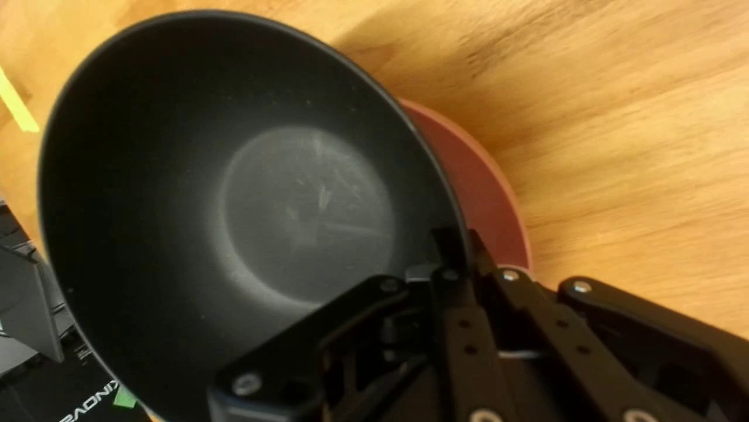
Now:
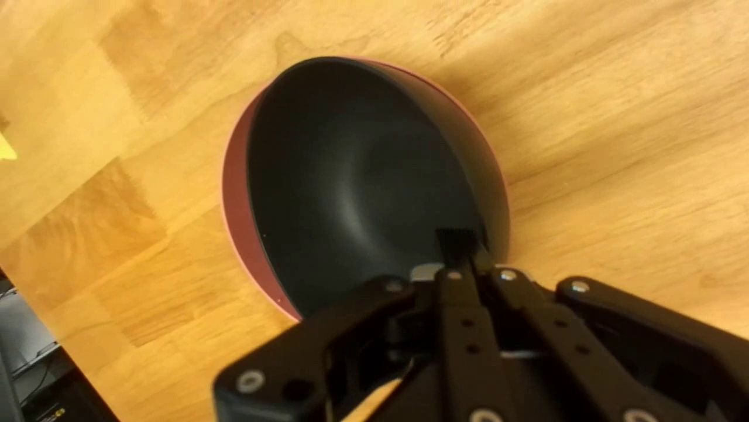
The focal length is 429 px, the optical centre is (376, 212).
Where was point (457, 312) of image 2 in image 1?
on the gripper
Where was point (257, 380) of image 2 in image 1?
on the gripper
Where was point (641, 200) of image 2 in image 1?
[688, 265]
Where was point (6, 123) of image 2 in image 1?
[29, 95]
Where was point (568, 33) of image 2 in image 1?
[627, 66]
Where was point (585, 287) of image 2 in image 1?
on the gripper
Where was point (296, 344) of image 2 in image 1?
on the gripper
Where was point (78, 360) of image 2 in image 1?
hidden
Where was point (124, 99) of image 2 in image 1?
hidden
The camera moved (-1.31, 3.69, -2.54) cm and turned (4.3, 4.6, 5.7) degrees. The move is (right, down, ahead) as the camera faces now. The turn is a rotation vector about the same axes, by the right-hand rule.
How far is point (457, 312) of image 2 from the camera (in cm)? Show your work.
Same point in image 1: it moves with the camera, so can't triangulate
Estimated depth: about 10.1 cm
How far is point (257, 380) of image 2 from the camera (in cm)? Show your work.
Same point in image 1: it moves with the camera, so can't triangulate
Estimated depth: about 8.6 cm
